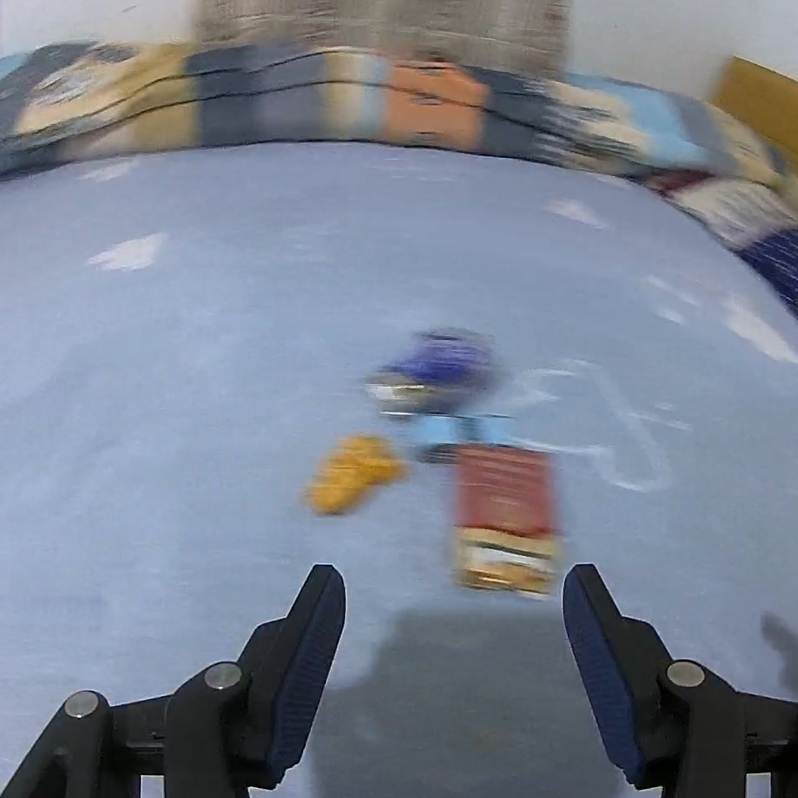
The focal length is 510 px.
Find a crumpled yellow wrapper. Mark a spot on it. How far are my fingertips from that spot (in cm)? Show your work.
Where the fingertips would meet: pixel (452, 579), depth: about 13.1 cm
Crumpled yellow wrapper: pixel (355, 473), depth: about 25.9 cm
Ahead = object depth - fingertip depth = 25.9 - 13.1 = 12.8 cm
Right of the fingertips: about -5.1 cm
Down from the fingertips: about -2.1 cm
Total distance = sqrt(ahead^2 + right^2 + down^2) = sqrt(12.8^2 + (-5.1)^2 + (-2.1)^2) = 13.9 cm
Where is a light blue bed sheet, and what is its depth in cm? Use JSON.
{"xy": [128, 408], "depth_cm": 26.7}
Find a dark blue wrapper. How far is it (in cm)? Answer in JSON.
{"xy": [437, 366], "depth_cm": 30.9}
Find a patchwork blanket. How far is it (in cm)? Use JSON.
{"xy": [326, 103], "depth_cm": 63.0}
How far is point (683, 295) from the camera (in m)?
0.54
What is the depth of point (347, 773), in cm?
17.3
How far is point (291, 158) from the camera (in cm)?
61.0
